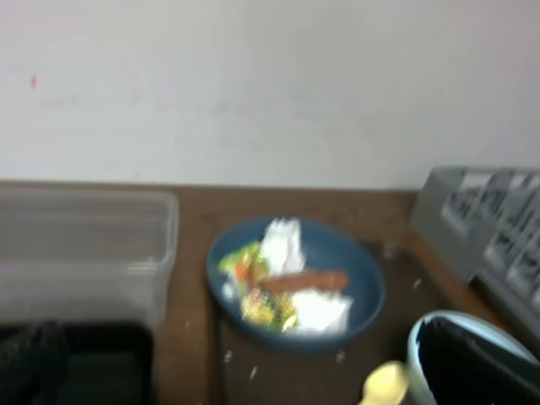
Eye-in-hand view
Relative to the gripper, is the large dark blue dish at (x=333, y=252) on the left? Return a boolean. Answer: false
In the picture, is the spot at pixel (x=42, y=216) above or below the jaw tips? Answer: above
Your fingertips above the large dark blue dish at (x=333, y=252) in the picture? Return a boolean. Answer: false
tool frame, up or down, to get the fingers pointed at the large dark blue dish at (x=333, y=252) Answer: down
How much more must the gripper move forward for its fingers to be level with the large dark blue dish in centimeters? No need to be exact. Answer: about 34 cm
